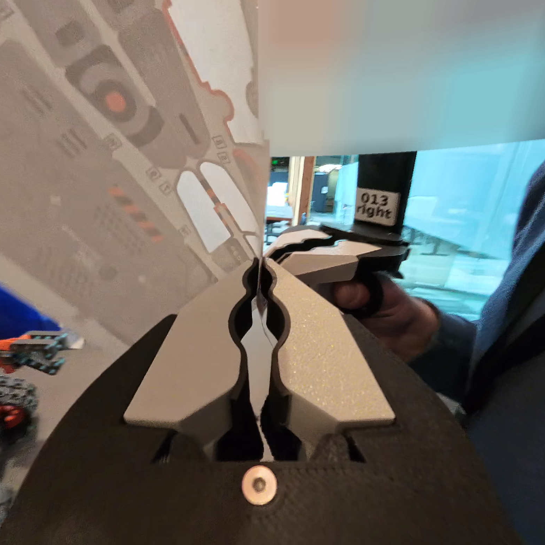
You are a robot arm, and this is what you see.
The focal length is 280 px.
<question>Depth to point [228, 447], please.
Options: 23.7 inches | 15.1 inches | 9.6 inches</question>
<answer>9.6 inches</answer>
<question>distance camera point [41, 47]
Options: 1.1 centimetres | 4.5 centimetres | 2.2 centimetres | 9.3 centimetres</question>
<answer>9.3 centimetres</answer>
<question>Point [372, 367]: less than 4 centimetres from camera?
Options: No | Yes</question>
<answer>No</answer>
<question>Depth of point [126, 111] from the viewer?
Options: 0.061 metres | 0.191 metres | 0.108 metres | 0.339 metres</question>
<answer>0.108 metres</answer>
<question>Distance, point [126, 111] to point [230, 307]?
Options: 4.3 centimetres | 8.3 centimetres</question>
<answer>8.3 centimetres</answer>
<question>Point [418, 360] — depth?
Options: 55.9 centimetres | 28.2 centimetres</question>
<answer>28.2 centimetres</answer>
